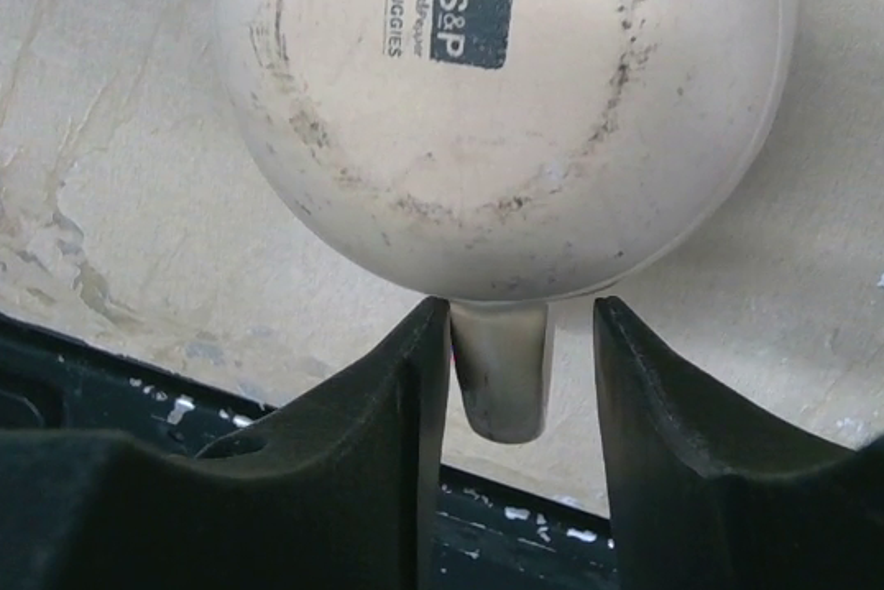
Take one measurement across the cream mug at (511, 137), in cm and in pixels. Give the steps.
Actual size ≈ 7.4 cm
Edges: (245, 137), (764, 137)
Size in the image = 764 - 245 = 519 px
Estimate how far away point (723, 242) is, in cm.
18.8
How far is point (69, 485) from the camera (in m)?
0.033
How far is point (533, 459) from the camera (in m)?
0.214
